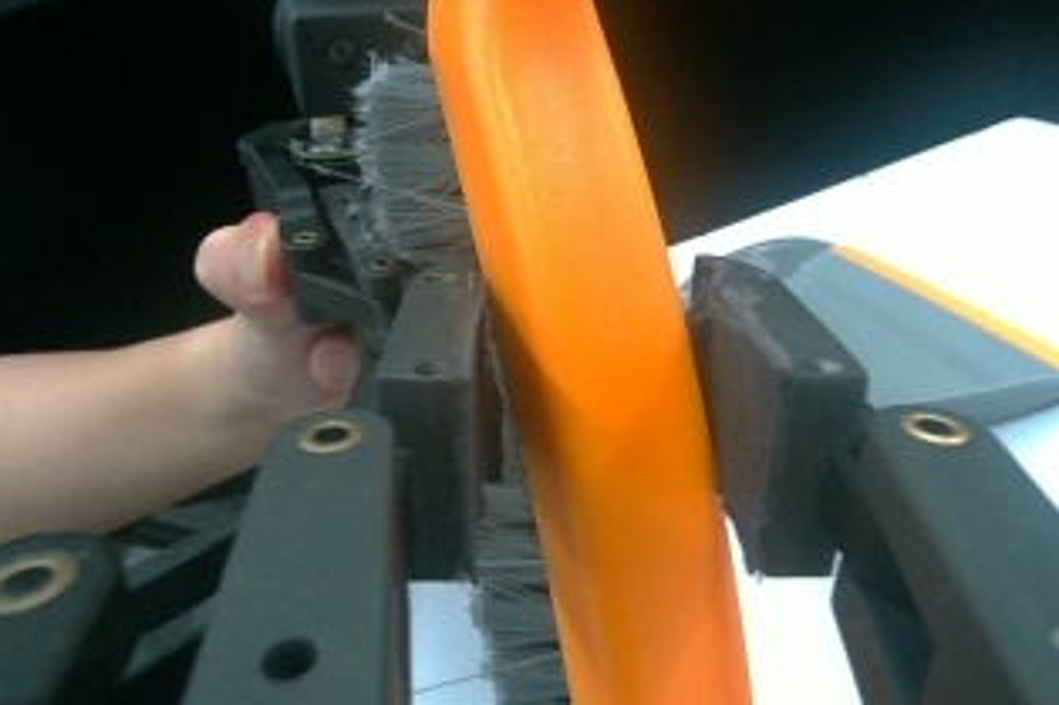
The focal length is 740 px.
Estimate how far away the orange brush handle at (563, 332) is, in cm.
9.2
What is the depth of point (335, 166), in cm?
18.9
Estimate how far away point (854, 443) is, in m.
0.074
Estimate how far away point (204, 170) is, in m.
0.897
